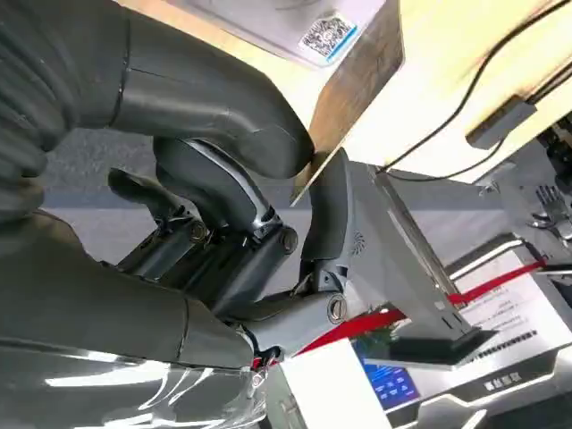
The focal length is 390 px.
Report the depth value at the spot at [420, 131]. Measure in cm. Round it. Its depth is about 38 cm.
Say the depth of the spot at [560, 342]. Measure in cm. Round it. I'd say 576 cm.
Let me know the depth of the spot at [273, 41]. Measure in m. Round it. Estimated at 0.18 m.
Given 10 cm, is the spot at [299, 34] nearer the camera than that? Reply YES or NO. NO
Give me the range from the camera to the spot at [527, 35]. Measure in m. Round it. Around 0.31 m.
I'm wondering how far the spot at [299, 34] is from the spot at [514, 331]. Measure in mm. That's roughly 7276 mm.
